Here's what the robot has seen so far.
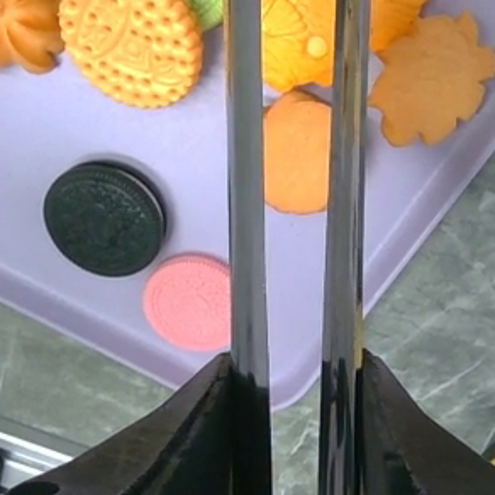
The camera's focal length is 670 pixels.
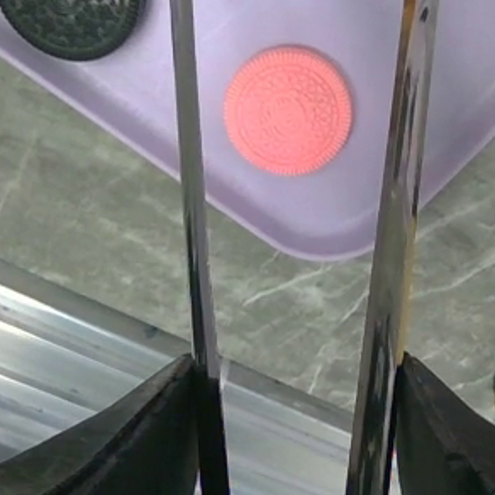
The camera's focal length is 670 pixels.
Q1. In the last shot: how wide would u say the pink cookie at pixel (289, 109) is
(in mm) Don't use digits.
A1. forty-five millimetres

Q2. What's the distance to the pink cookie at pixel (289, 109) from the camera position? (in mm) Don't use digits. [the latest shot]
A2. two hundred thirty millimetres

